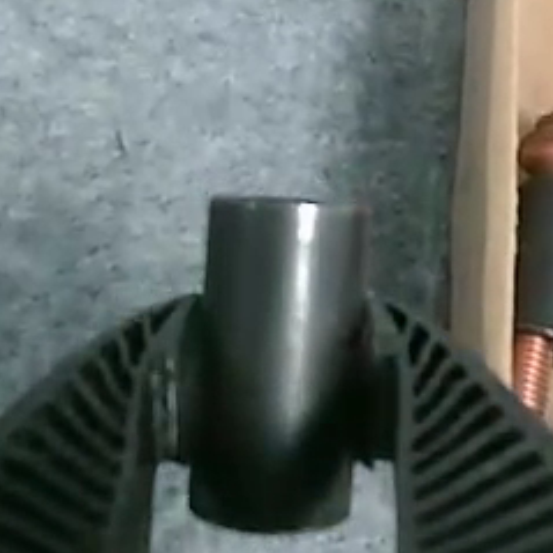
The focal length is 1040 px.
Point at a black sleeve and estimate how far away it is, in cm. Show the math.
Pixel: (283, 348)
Edges: (258, 530), (289, 199)
Apparent span = √((289 - 258)² + (530 - 199)²) = 332 px
Actual span ≈ 3.4 cm
Distance from the camera = focal length × actual span / apparent span = 1040 × 3.4 / 332 = 10.7 cm
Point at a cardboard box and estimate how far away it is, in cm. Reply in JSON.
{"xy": [498, 35], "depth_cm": 18.4}
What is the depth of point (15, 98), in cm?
23.2
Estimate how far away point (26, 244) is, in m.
0.212
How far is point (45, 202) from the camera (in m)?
0.218
